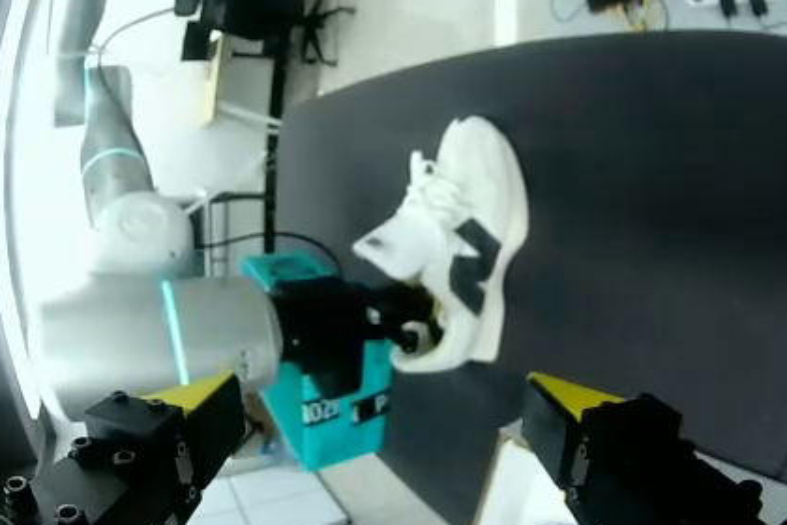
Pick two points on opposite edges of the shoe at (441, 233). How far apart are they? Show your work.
True size ≈ 23.0 cm
Opposite edges: (427, 161), (468, 361)
Size in pixels = √((468 − 427)² + (361 − 161)²) = 204 px
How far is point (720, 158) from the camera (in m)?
0.232
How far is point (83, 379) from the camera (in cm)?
19.3
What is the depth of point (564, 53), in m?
0.351
